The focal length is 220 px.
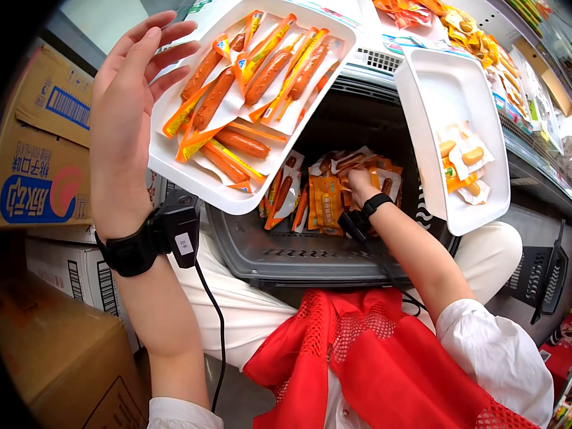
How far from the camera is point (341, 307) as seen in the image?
0.353 metres

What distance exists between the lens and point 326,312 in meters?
0.312

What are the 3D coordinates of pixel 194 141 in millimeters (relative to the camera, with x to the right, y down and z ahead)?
(-129, -103, 277)

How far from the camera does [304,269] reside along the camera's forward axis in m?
0.341

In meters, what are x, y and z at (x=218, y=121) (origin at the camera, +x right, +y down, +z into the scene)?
(-0.099, -0.133, 0.287)

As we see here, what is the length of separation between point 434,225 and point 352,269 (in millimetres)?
231

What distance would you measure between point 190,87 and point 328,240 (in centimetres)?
53.5

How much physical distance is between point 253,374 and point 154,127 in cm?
43.0

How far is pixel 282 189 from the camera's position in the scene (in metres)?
0.641

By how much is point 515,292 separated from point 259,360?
125.5cm

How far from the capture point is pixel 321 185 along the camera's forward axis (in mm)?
596

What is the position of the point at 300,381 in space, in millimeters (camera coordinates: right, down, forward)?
(11, 190, 198)

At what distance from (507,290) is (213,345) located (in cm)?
130.8

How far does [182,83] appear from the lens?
0.876 ft

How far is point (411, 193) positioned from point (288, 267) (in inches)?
14.97

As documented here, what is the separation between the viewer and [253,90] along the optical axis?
0.279 metres

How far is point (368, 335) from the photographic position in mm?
238

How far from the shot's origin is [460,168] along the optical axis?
305 mm
